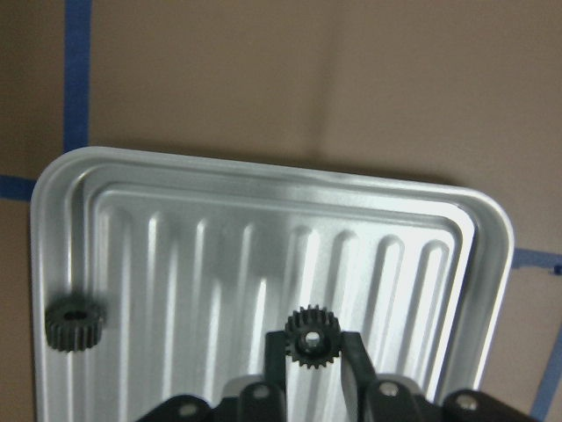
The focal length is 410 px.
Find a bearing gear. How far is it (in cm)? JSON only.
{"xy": [313, 331], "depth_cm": 14.8}
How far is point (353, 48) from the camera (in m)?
0.165
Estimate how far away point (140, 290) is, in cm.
18.2
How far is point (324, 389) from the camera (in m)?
0.200
